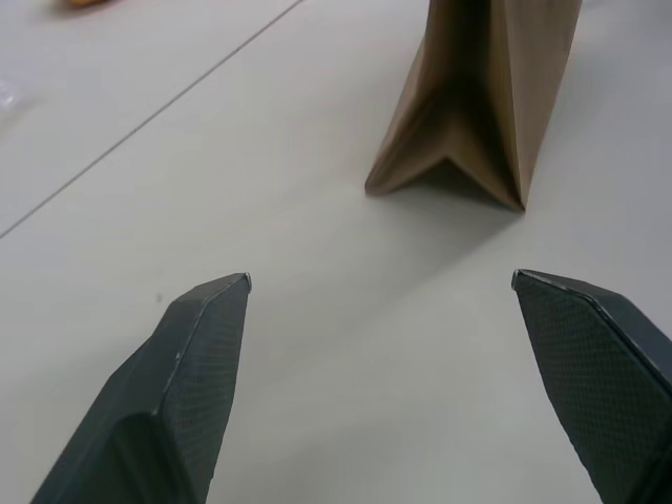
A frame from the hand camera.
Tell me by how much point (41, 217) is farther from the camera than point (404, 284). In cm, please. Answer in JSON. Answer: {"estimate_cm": 6.8}
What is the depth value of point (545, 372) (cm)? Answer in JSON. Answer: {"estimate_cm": 8.6}
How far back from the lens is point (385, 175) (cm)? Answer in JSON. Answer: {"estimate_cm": 18.8}
